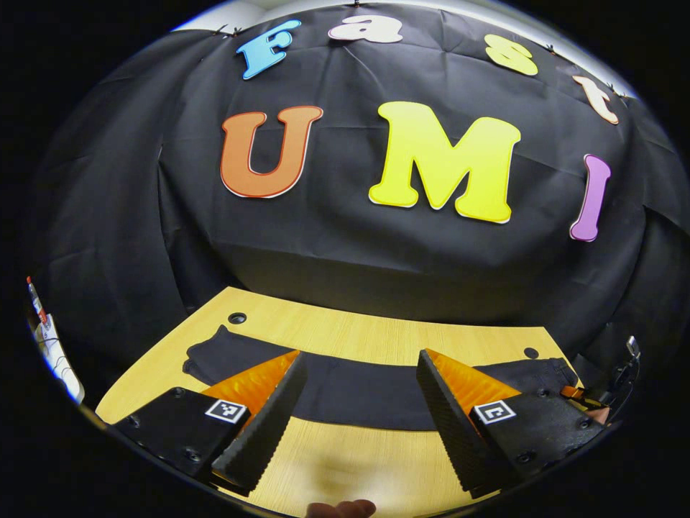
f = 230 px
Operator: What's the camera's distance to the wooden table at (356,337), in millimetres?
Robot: About 539 millimetres.
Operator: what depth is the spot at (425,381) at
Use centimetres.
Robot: About 11.2 centimetres.
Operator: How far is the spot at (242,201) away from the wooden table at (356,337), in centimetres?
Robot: Close to 50.4 centimetres.
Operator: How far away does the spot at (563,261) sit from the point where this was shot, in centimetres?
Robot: About 42.5 centimetres from the camera.
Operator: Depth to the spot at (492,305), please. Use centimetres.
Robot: The depth is 52.4 centimetres.
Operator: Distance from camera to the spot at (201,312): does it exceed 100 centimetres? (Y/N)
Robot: N
